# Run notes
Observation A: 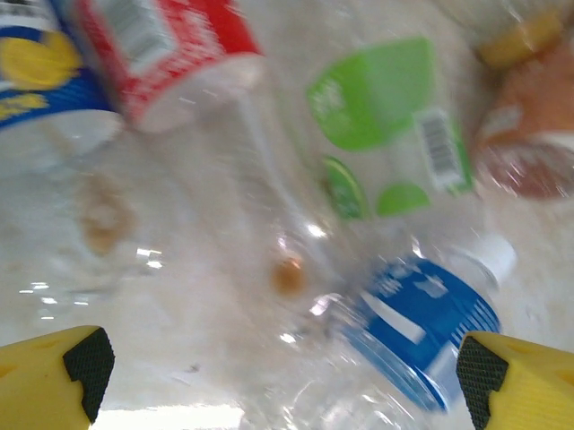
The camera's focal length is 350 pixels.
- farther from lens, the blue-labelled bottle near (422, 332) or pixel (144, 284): pixel (144, 284)
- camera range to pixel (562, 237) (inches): 9.9
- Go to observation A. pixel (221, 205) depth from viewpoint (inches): 7.2
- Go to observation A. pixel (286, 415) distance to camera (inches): 7.4
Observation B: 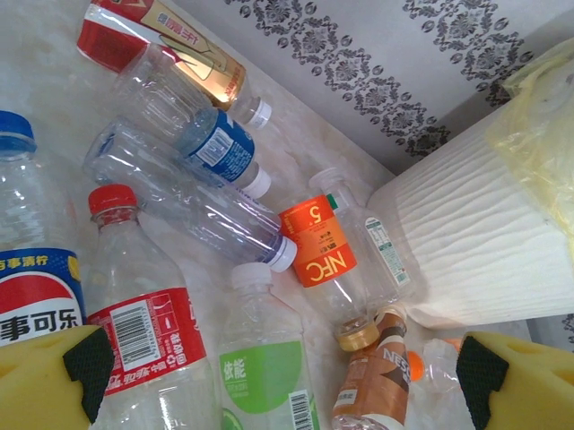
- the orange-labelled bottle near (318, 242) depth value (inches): 12.8
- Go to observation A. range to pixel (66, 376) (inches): 3.0
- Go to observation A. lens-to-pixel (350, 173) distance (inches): 6.3
